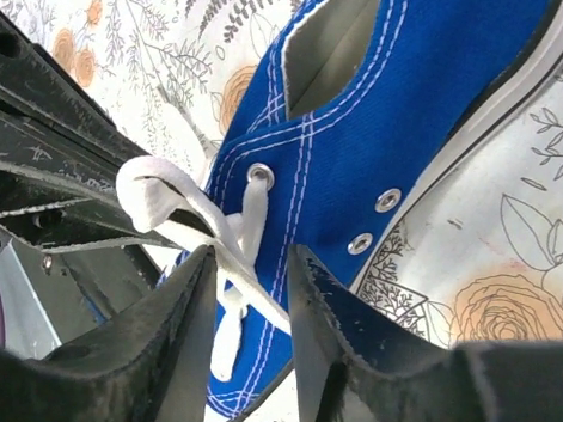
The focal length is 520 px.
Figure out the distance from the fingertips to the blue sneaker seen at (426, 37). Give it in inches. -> roughly 2.9 inches
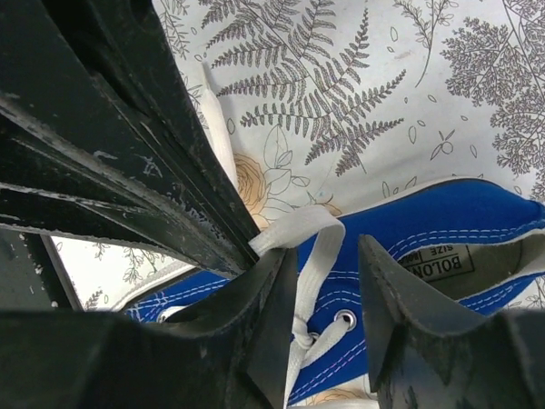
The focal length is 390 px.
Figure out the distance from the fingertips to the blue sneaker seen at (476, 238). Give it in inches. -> roughly 2.5 inches
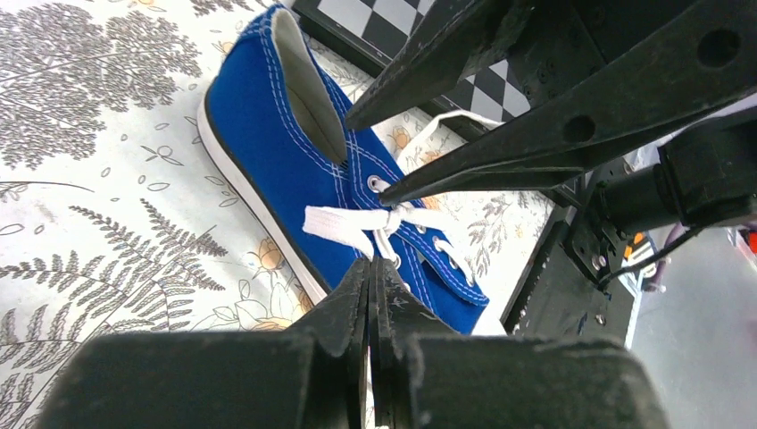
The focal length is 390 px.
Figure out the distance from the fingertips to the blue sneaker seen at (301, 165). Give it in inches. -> roughly 2.7 inches
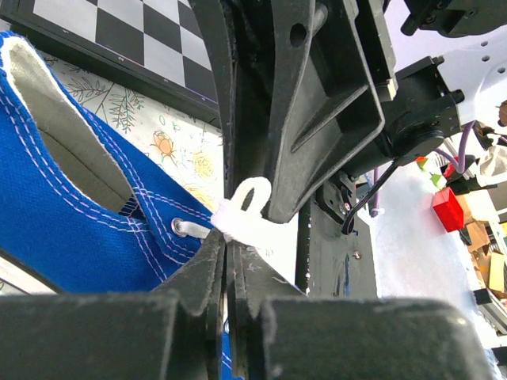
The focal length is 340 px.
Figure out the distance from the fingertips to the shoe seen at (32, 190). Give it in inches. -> roughly 3.1 inches
